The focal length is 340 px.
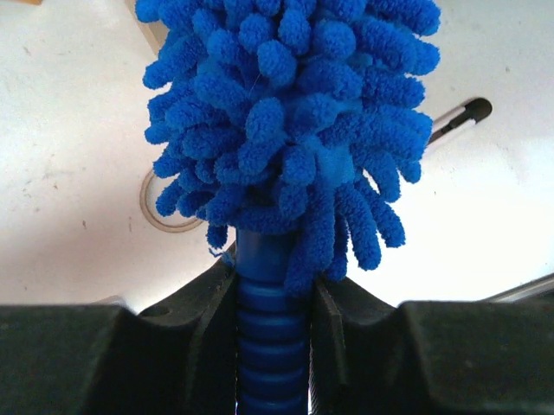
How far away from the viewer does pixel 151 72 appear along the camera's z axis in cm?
10.0

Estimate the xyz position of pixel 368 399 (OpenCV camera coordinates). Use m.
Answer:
(0.016, 0.033, 0.058)

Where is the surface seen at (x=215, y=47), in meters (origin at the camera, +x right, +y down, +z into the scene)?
(-0.016, -0.041, 0.086)

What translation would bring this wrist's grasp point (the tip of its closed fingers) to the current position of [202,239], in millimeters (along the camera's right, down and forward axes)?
(-86, 21, 251)

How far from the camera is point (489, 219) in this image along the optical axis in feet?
1.31

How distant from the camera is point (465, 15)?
45.0 cm

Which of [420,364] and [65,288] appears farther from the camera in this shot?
[65,288]

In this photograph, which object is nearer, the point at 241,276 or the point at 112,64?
the point at 241,276

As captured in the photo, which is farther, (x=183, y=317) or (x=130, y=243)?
(x=130, y=243)

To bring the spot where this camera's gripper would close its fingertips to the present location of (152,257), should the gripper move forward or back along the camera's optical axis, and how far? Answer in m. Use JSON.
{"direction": "forward", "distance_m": 0.248}

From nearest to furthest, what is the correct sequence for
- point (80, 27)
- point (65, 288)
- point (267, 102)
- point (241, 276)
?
point (267, 102)
point (241, 276)
point (65, 288)
point (80, 27)

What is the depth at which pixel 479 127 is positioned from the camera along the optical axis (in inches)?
16.55

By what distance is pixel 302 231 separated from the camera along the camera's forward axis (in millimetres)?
97

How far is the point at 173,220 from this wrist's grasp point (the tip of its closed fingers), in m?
0.28

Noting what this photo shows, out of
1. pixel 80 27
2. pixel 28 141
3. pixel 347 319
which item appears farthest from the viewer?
pixel 80 27

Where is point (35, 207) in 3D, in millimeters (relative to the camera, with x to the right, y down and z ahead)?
(-295, 1, 411)

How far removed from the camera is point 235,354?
0.339ft

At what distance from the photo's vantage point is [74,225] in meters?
0.41

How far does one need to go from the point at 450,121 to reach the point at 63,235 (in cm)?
48.7

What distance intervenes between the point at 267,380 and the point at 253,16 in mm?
104

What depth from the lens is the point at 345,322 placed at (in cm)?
6.4

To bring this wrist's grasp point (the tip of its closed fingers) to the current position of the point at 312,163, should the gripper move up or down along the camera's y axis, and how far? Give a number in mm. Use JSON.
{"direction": "up", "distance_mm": 29}

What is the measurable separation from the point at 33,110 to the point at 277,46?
0.48 m

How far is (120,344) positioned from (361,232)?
0.07 metres

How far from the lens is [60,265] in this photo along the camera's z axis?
1.306 ft

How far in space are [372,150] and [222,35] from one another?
51mm

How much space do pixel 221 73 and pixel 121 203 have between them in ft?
1.20
